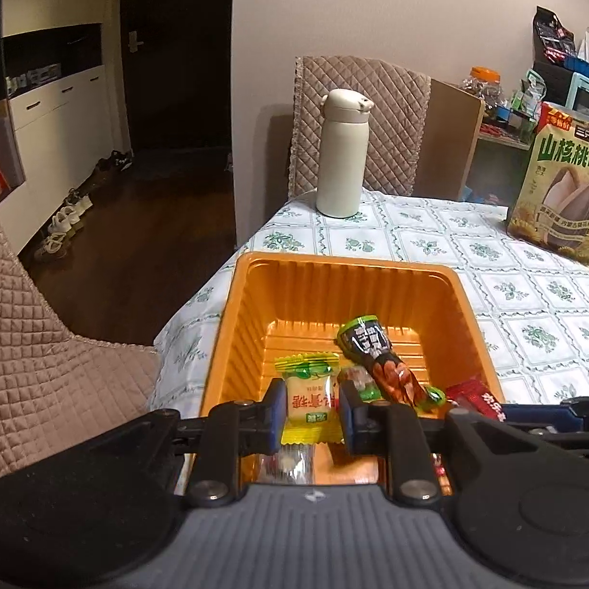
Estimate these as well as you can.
To grasp the white bottle, the gripper must open about 0.066 m.
The distance between the camera and the white bottle comes out to 0.416 m.
Seen from the camera, the big sunflower-seed bag lies at a depth of 0.411 m.
